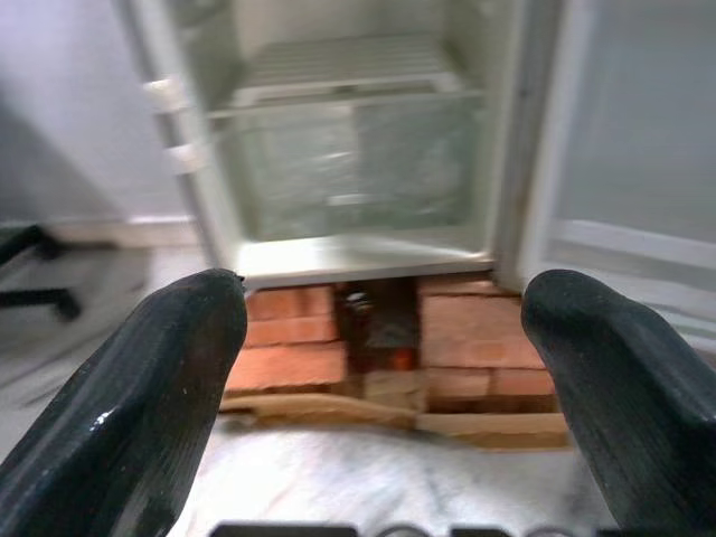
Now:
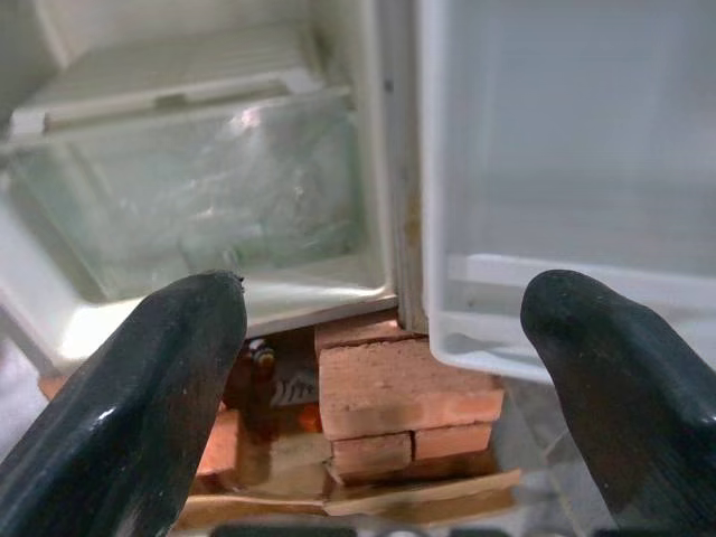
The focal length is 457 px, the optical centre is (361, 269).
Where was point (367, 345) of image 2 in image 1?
[464, 297]
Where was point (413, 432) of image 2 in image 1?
[493, 369]
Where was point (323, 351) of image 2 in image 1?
[427, 298]
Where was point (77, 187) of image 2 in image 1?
[265, 147]
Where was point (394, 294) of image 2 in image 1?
[491, 258]
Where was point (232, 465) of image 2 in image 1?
[340, 380]
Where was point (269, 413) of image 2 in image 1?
[363, 352]
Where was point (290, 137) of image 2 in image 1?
[428, 125]
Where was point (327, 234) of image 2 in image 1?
[439, 206]
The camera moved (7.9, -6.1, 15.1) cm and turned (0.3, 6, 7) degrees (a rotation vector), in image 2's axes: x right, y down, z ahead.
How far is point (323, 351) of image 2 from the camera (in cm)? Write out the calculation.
In image 1: (427, 298)
Lens distortion: small
Without the rotation = (427, 298) rotated by (-0.3, -6, -7) degrees = (382, 295)
Shift in x = 382 − 323 = 59 px
Pixels from centre = 382 − 361 = 21 px
Depth = (focal length × move right − pixels from centre × move ahead) / shift = (457 × 7.9 − 21 × 15.1) / 59 = (3610.3 − 317.1) / 59 = 3293.2 / 59 = 55.8 cm
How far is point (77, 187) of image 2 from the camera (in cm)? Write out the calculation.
In image 1: (265, 147)
Lens distortion: small
Without the rotation = (265, 147) rotated by (-0.3, -6, -7) degrees = (199, 162)
Shift in x = 199 − 77 = 122 px
Pixels from centre = 199 − 361 = -162 px
Depth = (focal length × move right − pixels from centre × move ahead) / shift = (457 × 7.9 − (-162) × 15.1) / 122 = (3610.3 − (-2446.2)) / 122 = 6056.5 / 122 = 49.6 cm
